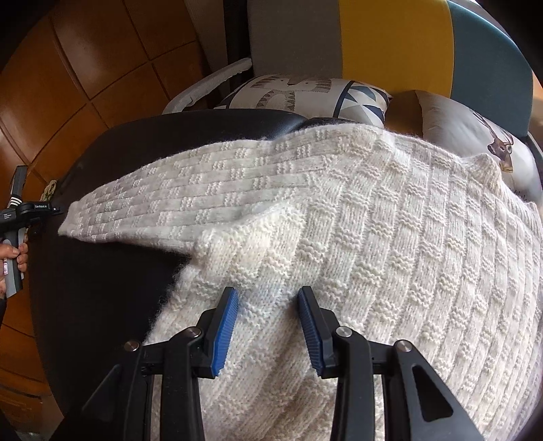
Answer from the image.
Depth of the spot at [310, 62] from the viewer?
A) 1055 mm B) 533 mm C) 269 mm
B
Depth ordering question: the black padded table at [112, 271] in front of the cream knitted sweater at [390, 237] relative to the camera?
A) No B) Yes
A
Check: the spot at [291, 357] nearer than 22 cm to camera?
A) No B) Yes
B
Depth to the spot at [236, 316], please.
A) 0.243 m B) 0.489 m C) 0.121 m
C
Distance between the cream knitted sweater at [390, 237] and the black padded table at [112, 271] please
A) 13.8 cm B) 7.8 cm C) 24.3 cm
C
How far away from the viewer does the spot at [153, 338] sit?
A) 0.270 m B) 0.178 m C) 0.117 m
C
